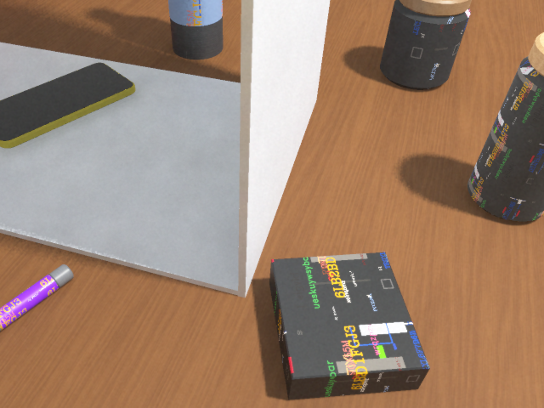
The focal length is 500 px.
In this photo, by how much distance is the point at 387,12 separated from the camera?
680 mm

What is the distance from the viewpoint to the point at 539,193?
1.247ft

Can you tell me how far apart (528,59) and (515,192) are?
0.313 feet

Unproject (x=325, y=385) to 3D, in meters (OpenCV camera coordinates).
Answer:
(0.030, 0.102, 0.284)

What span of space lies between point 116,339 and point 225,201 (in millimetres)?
138

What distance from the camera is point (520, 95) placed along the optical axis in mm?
349

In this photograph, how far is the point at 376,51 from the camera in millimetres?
601

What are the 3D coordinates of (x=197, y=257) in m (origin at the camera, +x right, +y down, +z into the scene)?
(-0.054, 0.038, 0.358)

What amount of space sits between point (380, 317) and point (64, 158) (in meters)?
0.296

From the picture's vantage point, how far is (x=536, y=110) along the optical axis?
0.342 m

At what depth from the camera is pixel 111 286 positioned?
1.118 ft

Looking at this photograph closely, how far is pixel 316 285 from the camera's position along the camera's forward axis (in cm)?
31.9

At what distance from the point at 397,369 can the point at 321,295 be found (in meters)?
0.061

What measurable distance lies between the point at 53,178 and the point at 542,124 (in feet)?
1.210

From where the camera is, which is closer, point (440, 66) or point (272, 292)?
point (272, 292)

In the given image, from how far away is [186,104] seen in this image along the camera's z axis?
0.496 m

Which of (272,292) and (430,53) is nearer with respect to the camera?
(272,292)

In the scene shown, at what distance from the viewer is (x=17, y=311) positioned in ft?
1.024

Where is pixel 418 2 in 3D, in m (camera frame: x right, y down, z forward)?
(0.138, -0.190, 0.482)

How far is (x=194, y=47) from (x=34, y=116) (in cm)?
19.4
